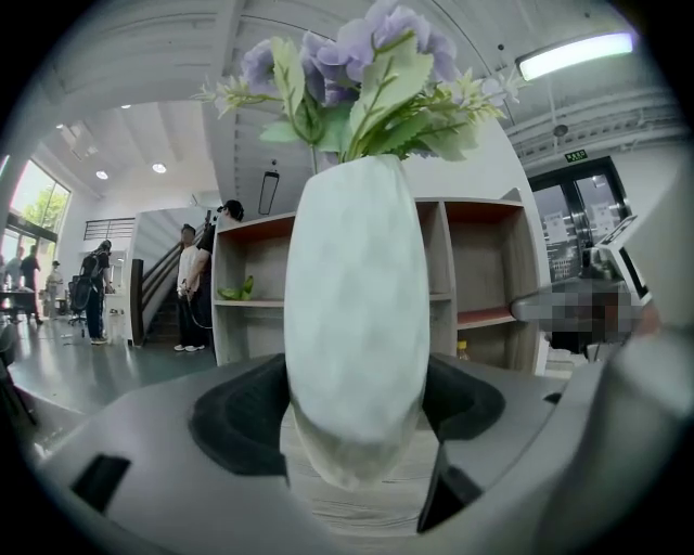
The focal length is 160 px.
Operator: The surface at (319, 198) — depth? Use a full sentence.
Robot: The range from the camera to the surface at (319, 198) is 60 mm.
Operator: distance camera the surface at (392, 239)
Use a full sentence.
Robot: The surface at (392, 239) appears at a camera distance of 57 mm.
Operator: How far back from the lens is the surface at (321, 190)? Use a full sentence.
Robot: The distance between the lens and the surface at (321, 190) is 60 mm.
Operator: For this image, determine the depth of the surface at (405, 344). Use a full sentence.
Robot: The surface at (405, 344) is at a depth of 55 mm.
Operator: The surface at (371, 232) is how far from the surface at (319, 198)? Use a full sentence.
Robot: Measured in 3D, the distance from the surface at (319, 198) to the surface at (371, 232) is 25 mm.
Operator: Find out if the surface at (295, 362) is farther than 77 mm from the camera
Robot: no
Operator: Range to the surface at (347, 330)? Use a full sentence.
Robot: In this image, the depth of the surface at (347, 330) is roughly 54 mm.
